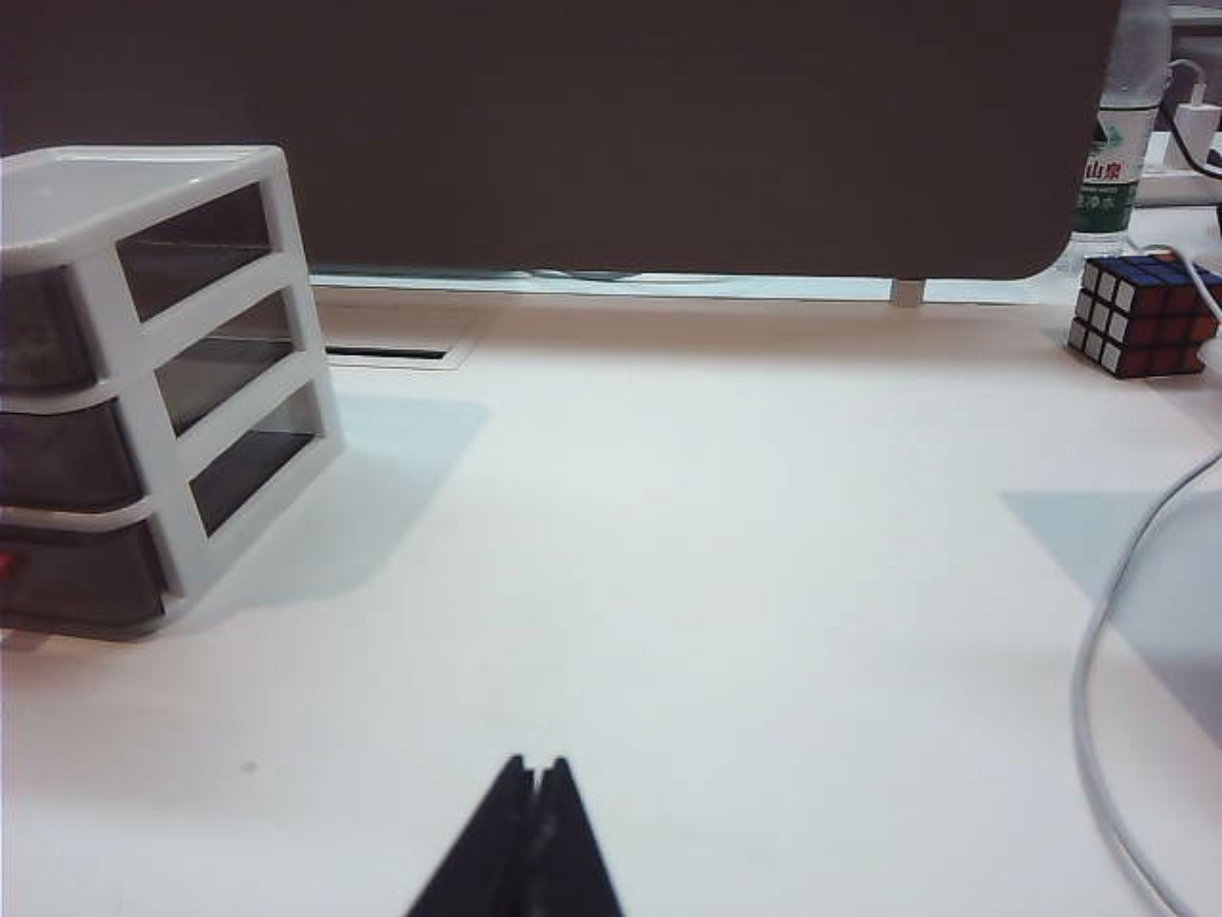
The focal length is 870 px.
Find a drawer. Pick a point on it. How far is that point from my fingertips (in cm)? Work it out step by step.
Where the fingertips would meet: at (540, 794), depth ~ 9.6 cm
Drawer: at (155, 383), depth ~ 32.7 cm
Ahead = object depth - fingertip depth = 32.7 - 9.6 = 23.1 cm
Right of the fingertips ~ -16.6 cm
Down from the fingertips ~ -6.4 cm
Total distance = sqrt(ahead**2 + right**2 + down**2) = sqrt(23.1**2 + (-16.6)**2 + (-6.4)**2) = 29.2 cm
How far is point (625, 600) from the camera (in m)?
0.364
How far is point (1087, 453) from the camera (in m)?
0.463
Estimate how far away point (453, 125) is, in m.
0.610
